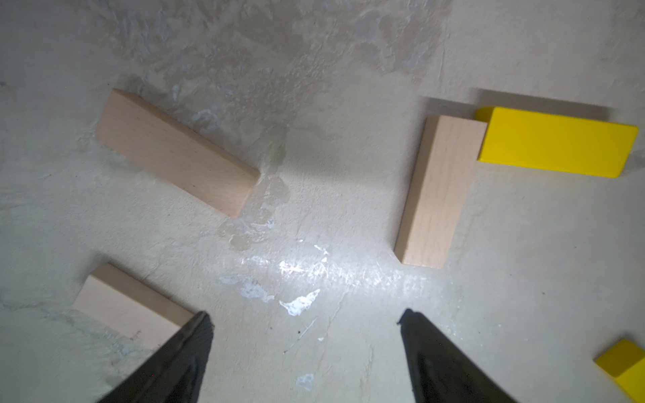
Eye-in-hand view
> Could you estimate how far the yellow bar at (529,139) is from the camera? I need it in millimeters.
130 millimeters
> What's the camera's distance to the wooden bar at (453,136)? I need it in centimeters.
13.0 centimeters
